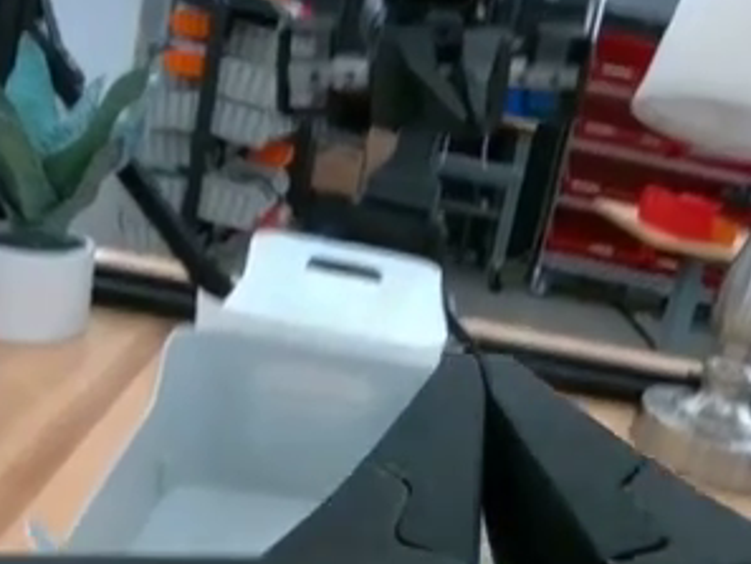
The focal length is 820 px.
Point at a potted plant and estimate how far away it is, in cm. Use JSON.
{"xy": [51, 145], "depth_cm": 60.3}
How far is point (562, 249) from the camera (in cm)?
385.9
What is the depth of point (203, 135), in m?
2.513
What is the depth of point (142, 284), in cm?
75.2
